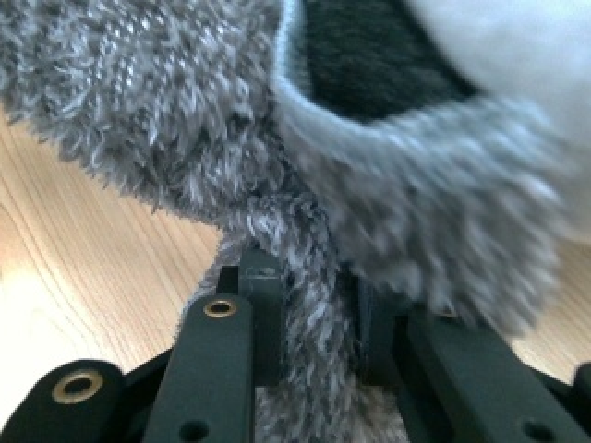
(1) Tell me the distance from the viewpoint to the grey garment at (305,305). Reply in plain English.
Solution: I'd estimate 0.077 m.
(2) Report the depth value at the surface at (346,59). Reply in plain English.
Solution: That's 0.074 m.
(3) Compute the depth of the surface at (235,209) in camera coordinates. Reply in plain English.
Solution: The depth is 0.088 m.
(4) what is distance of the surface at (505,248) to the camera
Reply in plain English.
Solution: 0.062 m, roughly.
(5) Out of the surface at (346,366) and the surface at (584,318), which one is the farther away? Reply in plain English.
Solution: It's the surface at (584,318).
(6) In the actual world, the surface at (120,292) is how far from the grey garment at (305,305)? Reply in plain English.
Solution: Somewhere around 0.113 m.
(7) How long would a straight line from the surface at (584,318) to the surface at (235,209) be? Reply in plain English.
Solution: ~0.143 m
